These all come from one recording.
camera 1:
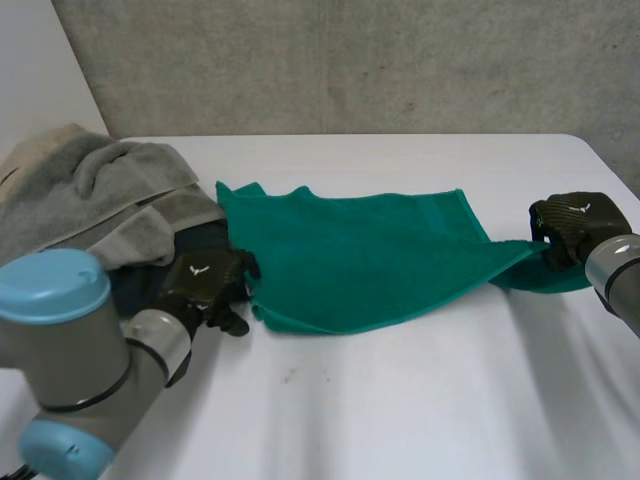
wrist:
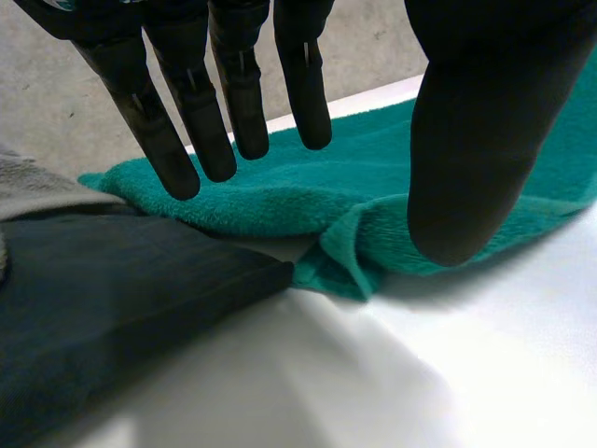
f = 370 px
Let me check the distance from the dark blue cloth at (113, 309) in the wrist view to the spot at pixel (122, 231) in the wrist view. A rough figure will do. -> 81 mm
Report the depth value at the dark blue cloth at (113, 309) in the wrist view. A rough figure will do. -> 159 mm
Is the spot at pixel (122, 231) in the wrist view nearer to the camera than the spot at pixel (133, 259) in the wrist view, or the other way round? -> the spot at pixel (133, 259) in the wrist view
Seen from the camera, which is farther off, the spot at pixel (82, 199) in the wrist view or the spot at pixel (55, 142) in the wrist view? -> the spot at pixel (55, 142) in the wrist view
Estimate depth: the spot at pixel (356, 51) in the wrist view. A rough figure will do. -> 780 mm
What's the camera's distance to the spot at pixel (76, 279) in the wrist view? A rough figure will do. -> 174 mm
